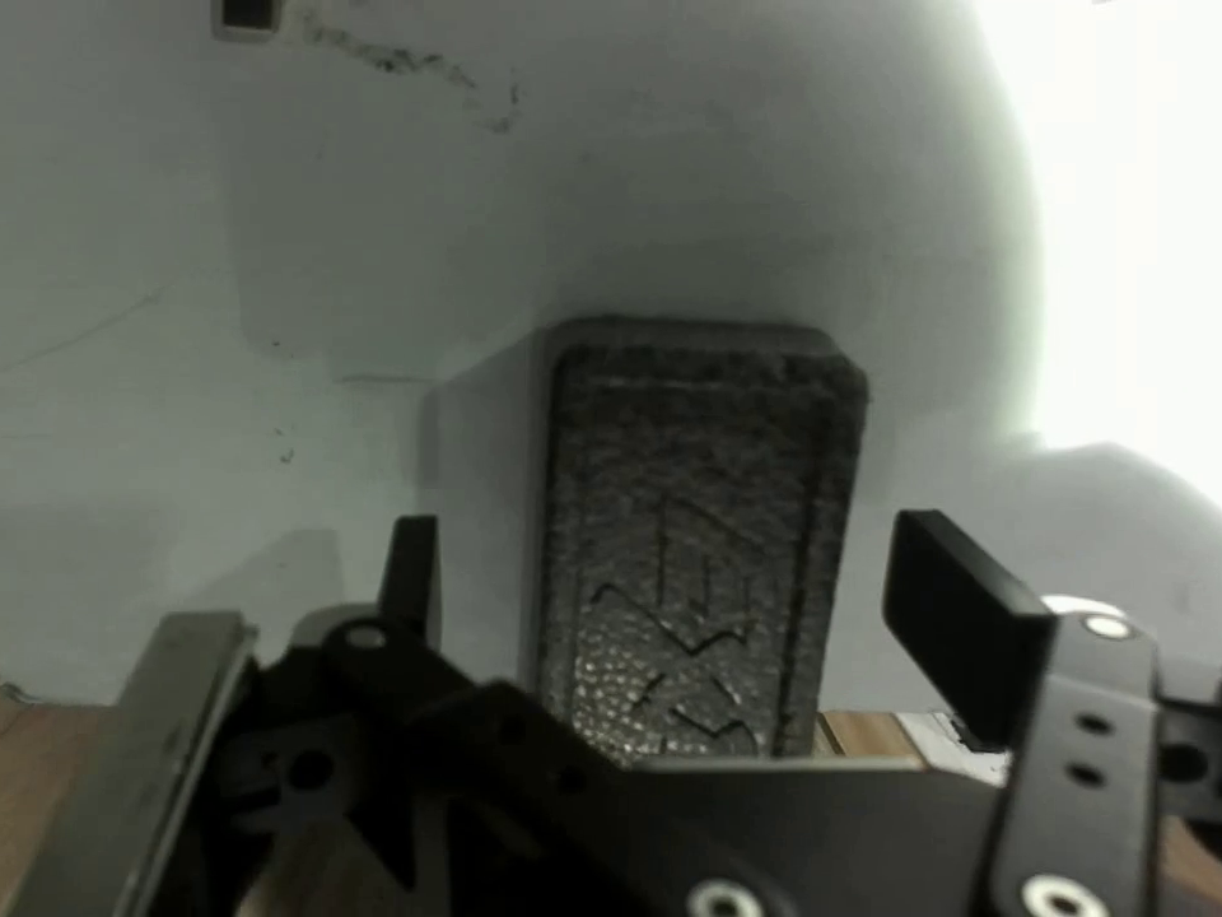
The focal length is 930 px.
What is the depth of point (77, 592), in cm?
19.8
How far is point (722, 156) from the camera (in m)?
0.166
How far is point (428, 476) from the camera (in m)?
0.185
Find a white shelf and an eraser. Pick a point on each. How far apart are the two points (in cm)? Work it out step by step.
White shelf: pixel (98, 369), depth ≈ 18.5 cm
Eraser: pixel (698, 510), depth ≈ 16.2 cm
Difference in the image plane ≈ 11.7 cm
Depth difference = 18.5 - 16.2 = 2.3 cm
Distance = sqrt(difference in the image plane^2 + depth difference^2) = sqrt(11.7^2 + 2.3^2) = 11.9 cm
